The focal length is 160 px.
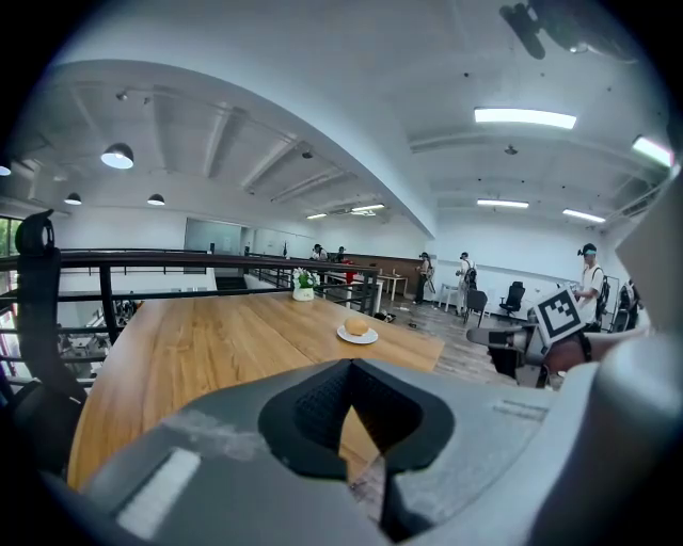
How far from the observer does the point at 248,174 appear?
436.4cm

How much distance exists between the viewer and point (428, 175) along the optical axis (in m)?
3.213

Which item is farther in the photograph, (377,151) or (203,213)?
(203,213)

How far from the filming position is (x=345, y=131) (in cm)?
131.9

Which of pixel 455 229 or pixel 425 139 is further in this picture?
pixel 455 229

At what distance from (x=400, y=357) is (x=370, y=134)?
2361 mm

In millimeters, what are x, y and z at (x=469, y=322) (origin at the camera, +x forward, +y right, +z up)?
(3006, 2787, -1076)

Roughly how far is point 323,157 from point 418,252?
3.809 metres

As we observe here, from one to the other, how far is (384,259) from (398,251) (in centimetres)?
55.6

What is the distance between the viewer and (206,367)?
26.9 cm

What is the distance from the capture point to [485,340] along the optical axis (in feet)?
0.616

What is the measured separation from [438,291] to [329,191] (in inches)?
185.11

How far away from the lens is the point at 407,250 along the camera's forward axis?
4.994 m

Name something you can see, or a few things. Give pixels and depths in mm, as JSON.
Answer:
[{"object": "bun", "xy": [355, 325], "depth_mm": 551}]

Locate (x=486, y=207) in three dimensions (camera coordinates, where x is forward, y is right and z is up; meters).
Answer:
(3.434, 3.945, 1.890)

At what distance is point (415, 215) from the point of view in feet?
9.569

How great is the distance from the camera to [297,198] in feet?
19.132
